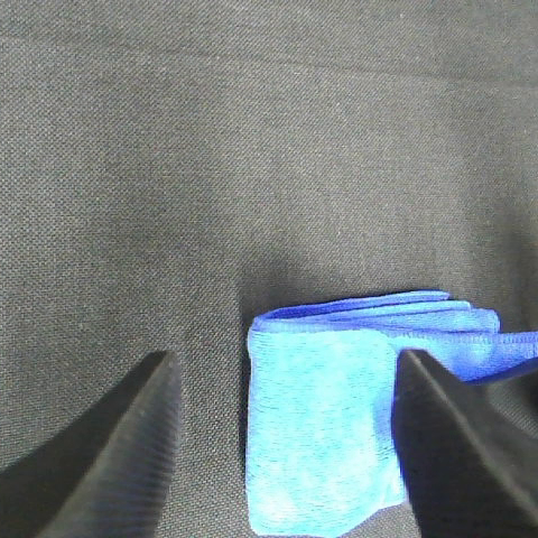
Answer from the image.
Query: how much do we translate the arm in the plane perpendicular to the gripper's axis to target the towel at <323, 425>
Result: That's 21 millimetres right and 114 millimetres down.
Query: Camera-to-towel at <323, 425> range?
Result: Estimated at 283 millimetres.
